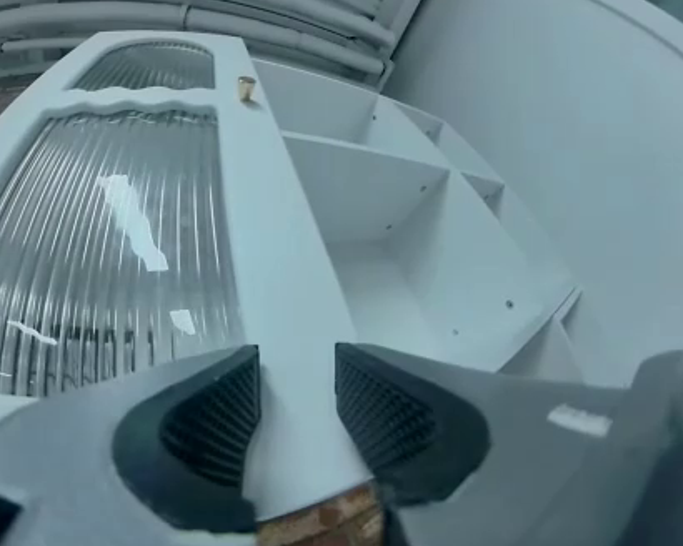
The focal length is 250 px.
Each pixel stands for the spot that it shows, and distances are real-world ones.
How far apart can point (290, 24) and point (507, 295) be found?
50.05 inches

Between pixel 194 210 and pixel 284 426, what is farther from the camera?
pixel 194 210

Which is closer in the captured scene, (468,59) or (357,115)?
(357,115)

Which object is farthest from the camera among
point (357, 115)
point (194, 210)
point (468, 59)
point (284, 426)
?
point (468, 59)

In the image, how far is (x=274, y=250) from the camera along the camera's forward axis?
0.430 ft

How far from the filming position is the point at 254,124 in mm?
171

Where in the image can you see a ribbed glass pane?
[85, 252]

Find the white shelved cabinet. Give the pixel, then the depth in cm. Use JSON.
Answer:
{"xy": [420, 238], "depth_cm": 56.8}

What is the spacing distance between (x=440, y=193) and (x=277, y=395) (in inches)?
20.48

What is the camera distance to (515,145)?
0.846 m

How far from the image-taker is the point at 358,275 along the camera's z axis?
1.804ft

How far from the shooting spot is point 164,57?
0.584 feet

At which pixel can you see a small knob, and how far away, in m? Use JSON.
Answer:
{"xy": [245, 89], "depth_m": 0.180}

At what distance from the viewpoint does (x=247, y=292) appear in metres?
0.118

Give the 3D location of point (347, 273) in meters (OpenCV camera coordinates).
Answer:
(0.013, 0.002, 0.538)

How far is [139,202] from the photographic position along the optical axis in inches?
4.66

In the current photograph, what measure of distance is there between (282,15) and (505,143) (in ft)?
3.568

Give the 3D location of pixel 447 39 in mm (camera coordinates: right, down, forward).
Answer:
(599, -1122, 919)

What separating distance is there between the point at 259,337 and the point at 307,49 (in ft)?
4.062

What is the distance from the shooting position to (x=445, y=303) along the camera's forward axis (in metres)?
0.542
